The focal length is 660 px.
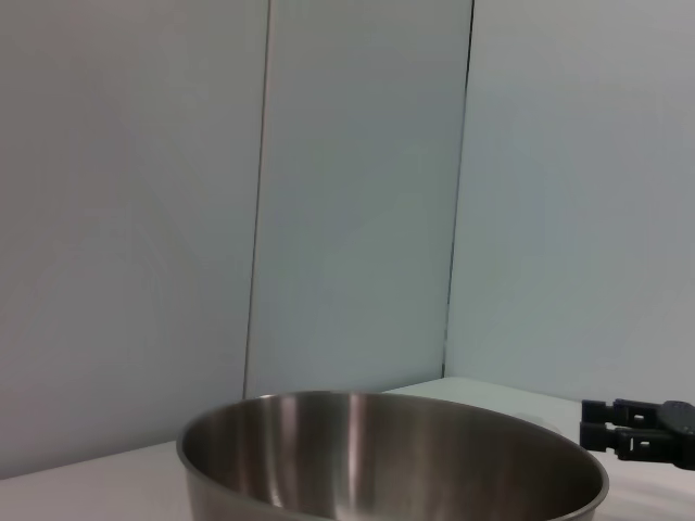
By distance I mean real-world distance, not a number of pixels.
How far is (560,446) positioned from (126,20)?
443 millimetres

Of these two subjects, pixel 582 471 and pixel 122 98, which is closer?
pixel 582 471

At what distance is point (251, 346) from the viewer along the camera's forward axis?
0.677 metres

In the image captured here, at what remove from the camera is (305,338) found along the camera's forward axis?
0.738 m

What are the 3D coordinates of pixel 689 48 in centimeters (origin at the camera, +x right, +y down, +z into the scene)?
(38.7, -23.9, 74.1)

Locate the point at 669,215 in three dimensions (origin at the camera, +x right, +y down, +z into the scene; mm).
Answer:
(373, -54, 758)

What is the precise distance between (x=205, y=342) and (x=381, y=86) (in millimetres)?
371

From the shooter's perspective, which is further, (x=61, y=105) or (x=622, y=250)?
(x=622, y=250)

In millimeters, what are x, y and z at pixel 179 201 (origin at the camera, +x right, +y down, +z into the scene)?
(-142, -55, 588)

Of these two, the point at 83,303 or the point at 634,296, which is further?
the point at 634,296

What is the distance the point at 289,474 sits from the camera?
0.410 meters

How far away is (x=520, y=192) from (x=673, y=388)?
11.84 inches

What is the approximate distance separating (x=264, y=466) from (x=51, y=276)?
23.4 centimetres

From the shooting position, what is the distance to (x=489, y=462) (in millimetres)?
404

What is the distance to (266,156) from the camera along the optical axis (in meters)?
0.660

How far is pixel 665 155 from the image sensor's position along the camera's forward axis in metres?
0.761

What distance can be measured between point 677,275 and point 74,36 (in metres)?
0.658

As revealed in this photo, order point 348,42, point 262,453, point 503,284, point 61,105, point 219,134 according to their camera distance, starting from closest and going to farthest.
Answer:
point 262,453, point 61,105, point 219,134, point 348,42, point 503,284

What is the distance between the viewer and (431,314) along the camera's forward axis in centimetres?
93.4

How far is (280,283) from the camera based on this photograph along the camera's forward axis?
27.51 inches

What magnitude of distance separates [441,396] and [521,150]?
13.43 inches

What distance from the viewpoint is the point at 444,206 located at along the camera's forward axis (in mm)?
927

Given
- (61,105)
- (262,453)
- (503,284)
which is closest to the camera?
(262,453)
